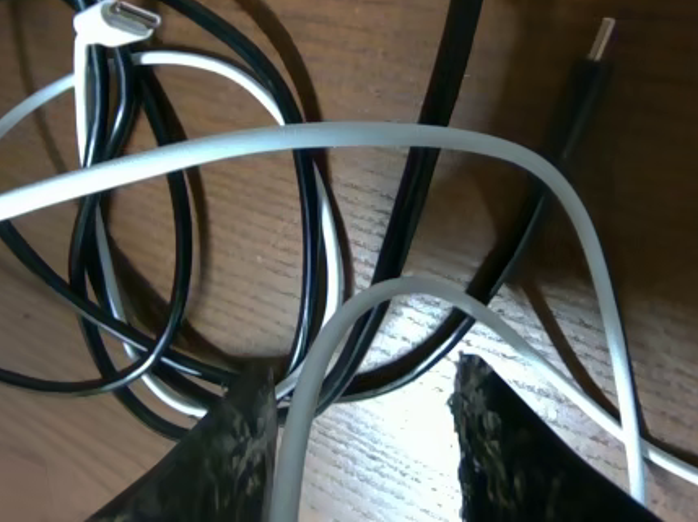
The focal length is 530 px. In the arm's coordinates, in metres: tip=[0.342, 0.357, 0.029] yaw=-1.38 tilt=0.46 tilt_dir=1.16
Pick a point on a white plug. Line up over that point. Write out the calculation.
White plug: pixel (114, 25)
Going straight down, the gripper lands at: (409, 348)
Gap right in the picture: about -0.062 m
Gap up in the picture: about 0.075 m
Picture right, in the arm's axes = (cos(yaw), sin(yaw)) = (cos(-1.38), sin(-1.38)) = (0.190, -0.982)
Picture up, in the arm's axes = (-sin(yaw), cos(yaw)) = (0.982, 0.190)
Move = gap right * picture right + gap up * picture up = -0.062 * (0.190, -0.982) + 0.075 * (0.982, 0.190) = (0.062, 0.075) m
Target = tip + move = (0.342, 0.357) + (0.062, 0.075) = (0.404, 0.432) m
Distance to move = sqrt(0.062^2 + 0.075^2) = 0.097 m
Lined up already (within 0.02 m)? 0.097 >= 0.02, so no
